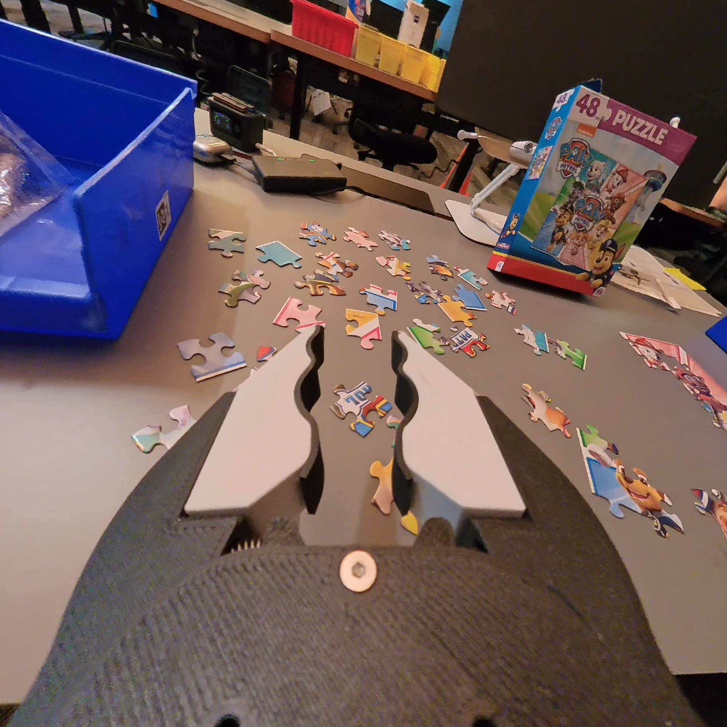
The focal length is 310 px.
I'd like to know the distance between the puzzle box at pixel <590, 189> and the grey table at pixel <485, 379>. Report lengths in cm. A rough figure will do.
31
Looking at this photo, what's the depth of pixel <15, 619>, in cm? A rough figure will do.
12
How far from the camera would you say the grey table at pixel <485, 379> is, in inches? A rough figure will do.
12
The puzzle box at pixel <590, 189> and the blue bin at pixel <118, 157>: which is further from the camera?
puzzle box
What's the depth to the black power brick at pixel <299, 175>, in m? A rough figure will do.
0.43
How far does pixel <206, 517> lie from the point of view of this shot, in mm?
62
